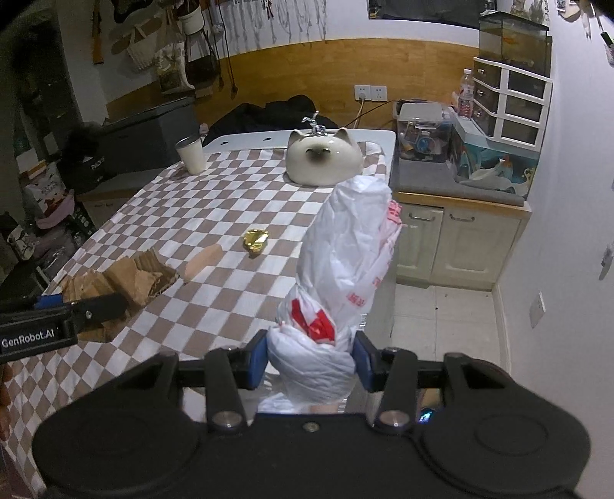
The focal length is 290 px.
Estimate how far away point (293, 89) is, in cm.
136.5
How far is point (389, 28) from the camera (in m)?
1.003
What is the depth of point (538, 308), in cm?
74.2
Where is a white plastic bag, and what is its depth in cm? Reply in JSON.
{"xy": [345, 261], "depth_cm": 12.6}
